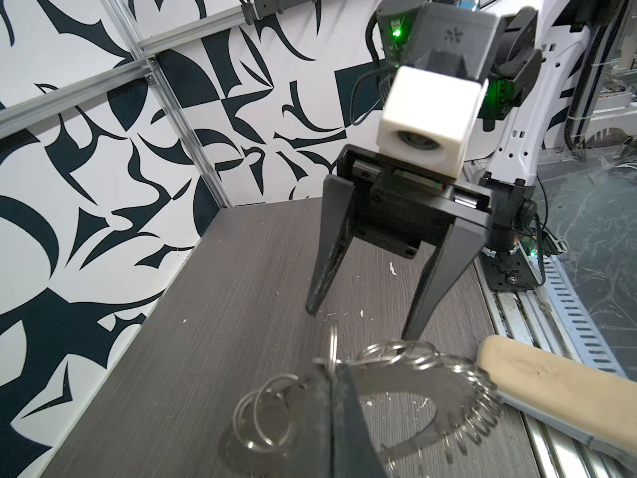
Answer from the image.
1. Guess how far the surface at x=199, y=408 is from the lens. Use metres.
0.455 metres.
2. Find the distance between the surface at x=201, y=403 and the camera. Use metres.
About 0.459 metres from the camera.
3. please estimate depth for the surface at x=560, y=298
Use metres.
0.409 metres.
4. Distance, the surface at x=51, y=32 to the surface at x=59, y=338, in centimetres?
I'd say 54.0 centimetres.
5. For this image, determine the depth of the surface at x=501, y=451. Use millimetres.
I'd estimate 315 millimetres.
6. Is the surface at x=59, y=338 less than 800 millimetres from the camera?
yes
